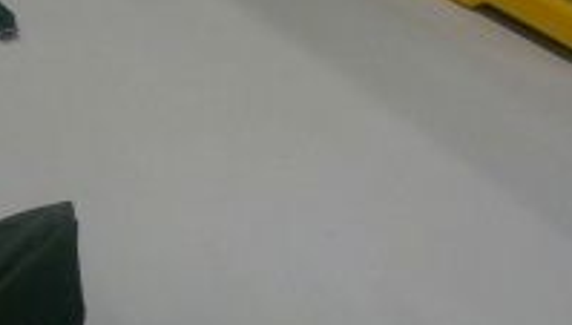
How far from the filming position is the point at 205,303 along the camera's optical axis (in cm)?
16.9

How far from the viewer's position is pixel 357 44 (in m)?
0.30

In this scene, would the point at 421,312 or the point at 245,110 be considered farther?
the point at 245,110

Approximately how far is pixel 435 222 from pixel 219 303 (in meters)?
0.08

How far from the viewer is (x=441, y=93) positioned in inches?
11.03

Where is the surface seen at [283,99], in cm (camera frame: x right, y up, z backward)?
(-0.1, 2.5, -25.4)

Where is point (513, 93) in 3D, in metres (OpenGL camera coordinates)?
(0.106, 0.032, -0.294)

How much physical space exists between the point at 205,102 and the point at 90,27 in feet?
0.23

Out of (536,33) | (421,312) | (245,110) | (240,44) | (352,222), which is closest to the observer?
(421,312)

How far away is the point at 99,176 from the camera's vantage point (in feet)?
0.66

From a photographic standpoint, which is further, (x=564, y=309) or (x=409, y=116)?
(x=409, y=116)

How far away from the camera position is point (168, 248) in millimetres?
182

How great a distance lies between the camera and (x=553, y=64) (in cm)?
32.5

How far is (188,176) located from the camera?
0.21 m

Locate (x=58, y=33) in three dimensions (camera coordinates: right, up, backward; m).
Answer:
(-0.094, 0.053, -0.262)

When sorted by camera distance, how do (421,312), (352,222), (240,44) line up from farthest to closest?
(240,44) → (352,222) → (421,312)

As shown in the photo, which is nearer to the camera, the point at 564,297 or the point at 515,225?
the point at 564,297

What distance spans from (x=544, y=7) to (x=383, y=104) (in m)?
0.12

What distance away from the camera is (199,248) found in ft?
0.60

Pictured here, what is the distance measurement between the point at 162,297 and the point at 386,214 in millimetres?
82

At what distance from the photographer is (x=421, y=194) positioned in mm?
222

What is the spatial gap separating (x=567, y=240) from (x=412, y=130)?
0.07 m

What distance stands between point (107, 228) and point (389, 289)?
8.5 centimetres
